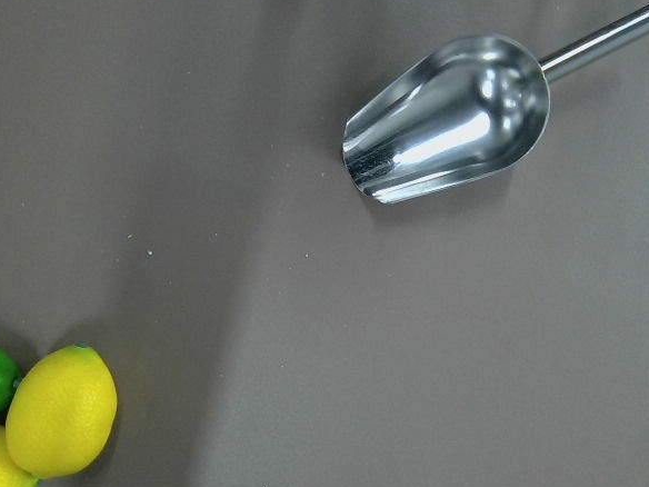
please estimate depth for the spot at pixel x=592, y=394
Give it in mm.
397 mm.
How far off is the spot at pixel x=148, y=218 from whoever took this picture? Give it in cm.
39.1 cm.
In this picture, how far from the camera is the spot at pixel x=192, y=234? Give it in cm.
39.1 cm.
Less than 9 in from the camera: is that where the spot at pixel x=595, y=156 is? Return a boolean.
False
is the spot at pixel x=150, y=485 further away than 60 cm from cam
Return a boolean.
False
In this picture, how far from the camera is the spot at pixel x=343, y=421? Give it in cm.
39.4 cm.
